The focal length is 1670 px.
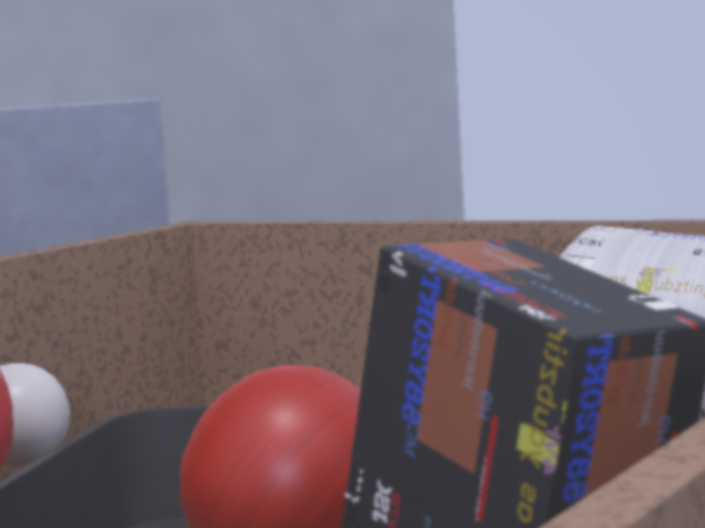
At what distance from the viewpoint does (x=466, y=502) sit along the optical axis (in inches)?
15.11

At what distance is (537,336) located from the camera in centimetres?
36.1

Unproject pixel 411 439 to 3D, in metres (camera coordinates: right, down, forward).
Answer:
(0.014, 0.042, 0.399)

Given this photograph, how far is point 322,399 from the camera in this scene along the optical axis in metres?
0.515

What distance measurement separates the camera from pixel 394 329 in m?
0.402

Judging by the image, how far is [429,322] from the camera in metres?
0.391

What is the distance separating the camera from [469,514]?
383 millimetres

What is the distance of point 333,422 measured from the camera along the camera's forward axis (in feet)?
1.673

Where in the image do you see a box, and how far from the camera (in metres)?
(502, 402), 0.372 metres

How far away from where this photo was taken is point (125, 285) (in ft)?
2.543

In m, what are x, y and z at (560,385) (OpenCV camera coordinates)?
(0.045, 0.026, 0.356)
